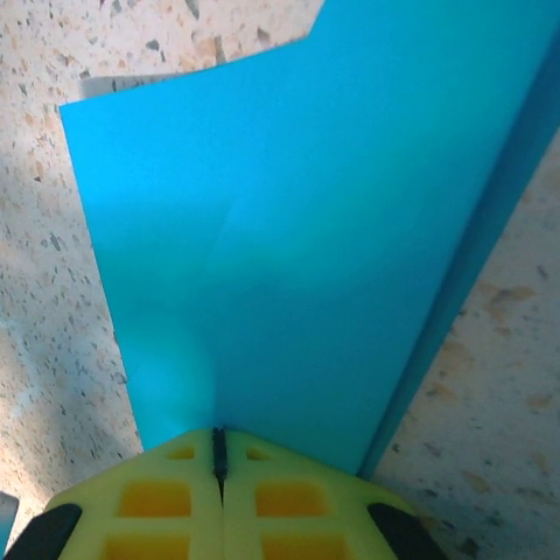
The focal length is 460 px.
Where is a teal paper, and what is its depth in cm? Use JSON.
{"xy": [281, 197], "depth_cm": 6.5}
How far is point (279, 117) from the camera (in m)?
0.062
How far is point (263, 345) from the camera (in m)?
0.077
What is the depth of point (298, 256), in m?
0.067
